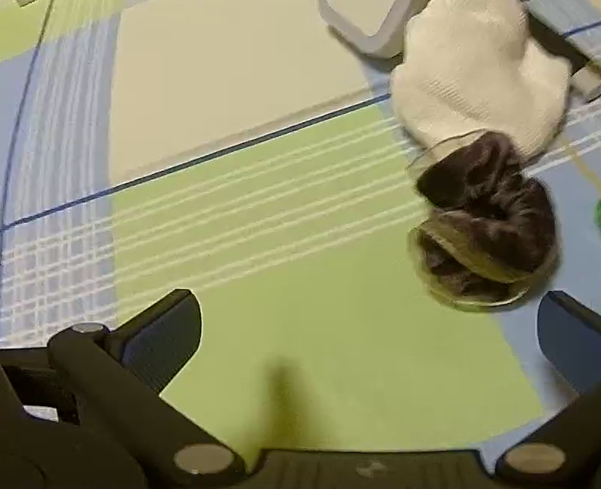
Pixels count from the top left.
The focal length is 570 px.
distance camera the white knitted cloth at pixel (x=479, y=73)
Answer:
Around 22.6 cm.
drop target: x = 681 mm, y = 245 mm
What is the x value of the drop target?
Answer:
The x value is 681 mm.
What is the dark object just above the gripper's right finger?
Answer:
It looks like a dark brown velvety hair scrunchie with a sheer, yellowish edge.
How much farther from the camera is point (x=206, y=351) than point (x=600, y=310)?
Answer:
Around 3.3 cm.
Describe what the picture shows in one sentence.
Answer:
A black gripper is held over a green, blue and cream checked cloth with a dark scrunchie, a white knitted item and a few partly visible objects on it.
